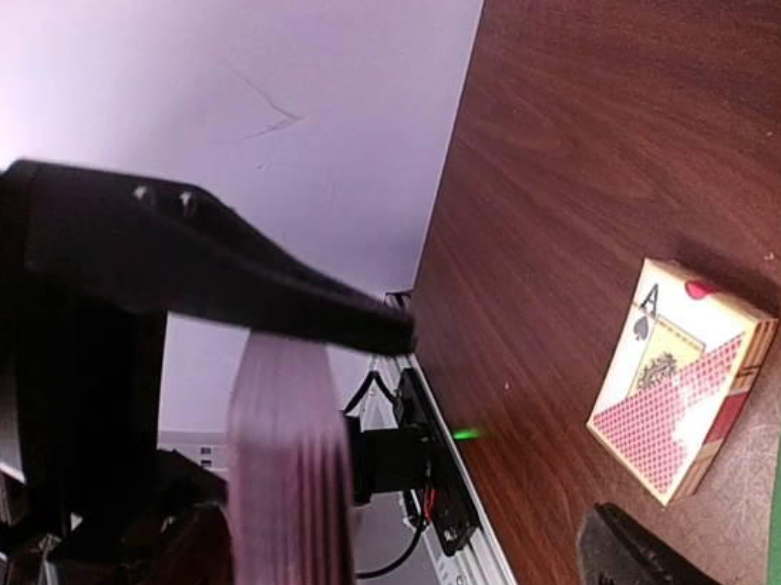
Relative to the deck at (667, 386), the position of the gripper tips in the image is lower.
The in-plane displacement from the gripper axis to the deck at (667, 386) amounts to 4 inches right and 1 inch down.
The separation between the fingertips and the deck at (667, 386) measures 6 inches.
